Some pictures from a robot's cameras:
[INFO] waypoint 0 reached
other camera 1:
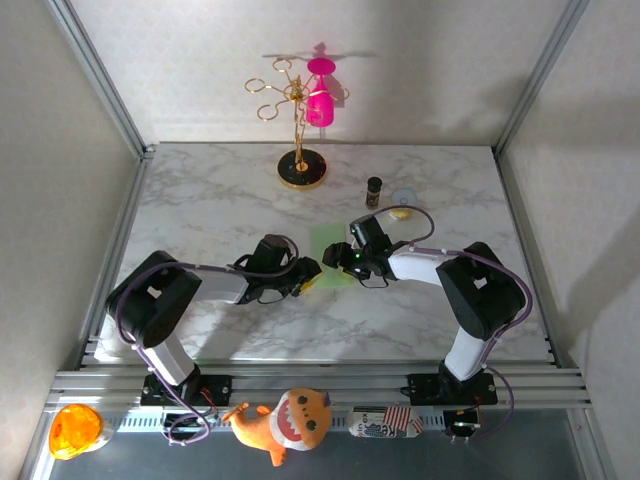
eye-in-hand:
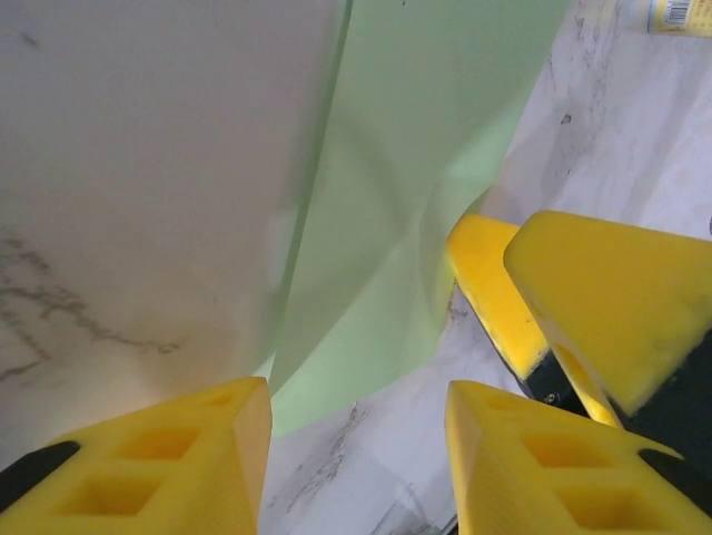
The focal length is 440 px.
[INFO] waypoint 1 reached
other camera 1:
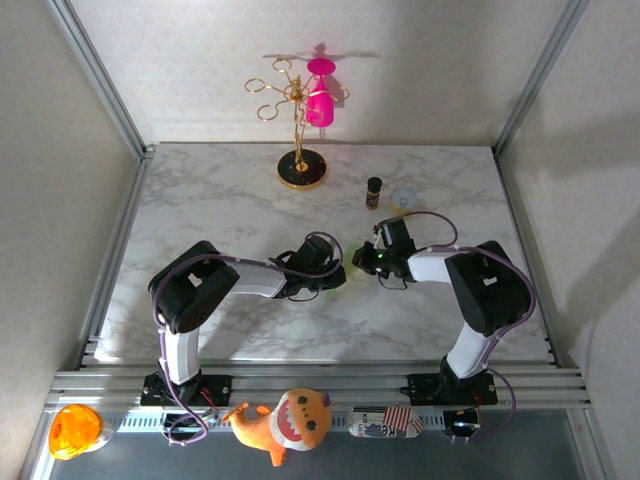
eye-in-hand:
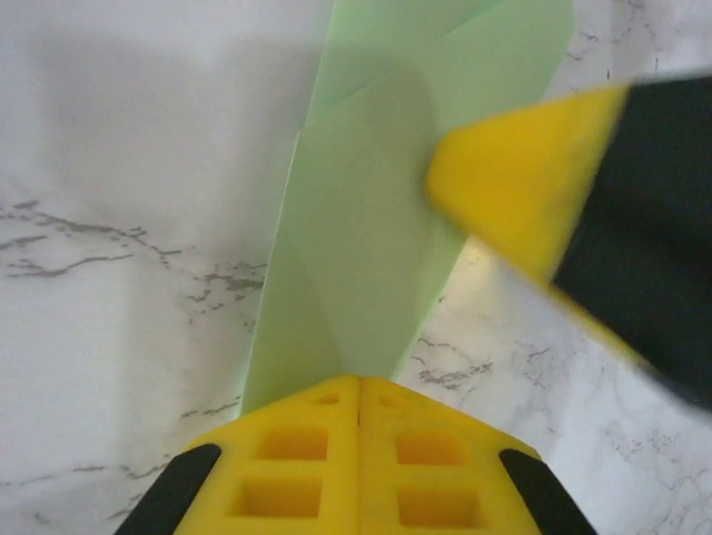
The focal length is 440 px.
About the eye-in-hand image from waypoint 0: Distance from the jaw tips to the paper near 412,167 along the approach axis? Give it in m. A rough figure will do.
Approximately 0.05 m
